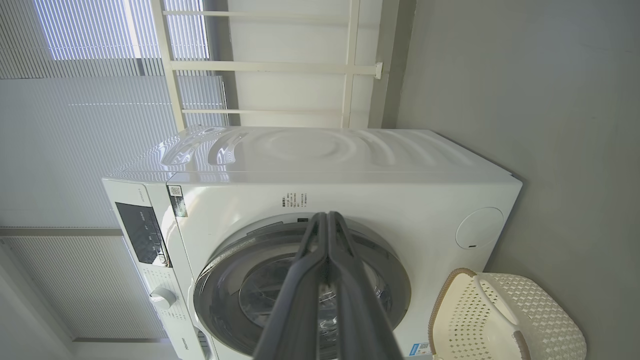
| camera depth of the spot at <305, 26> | 993 millimeters. |
